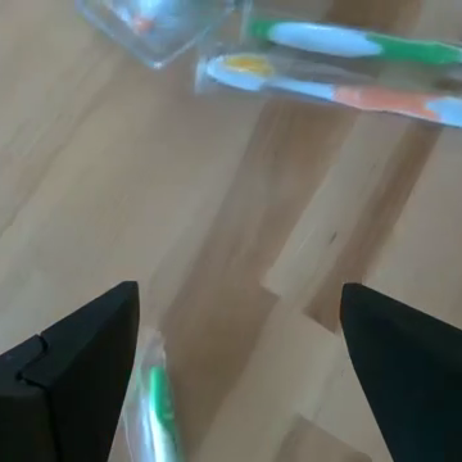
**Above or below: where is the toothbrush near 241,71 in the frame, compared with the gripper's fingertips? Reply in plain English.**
In the frame, the toothbrush near 241,71 is above the gripper's fingertips.

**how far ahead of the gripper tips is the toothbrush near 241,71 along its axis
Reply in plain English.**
To be level with the toothbrush near 241,71, the gripper must still advance 130mm.

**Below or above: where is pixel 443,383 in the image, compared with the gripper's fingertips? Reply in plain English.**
Pixel 443,383 appears below the gripper's fingertips in the image.

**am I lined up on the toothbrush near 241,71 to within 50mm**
no

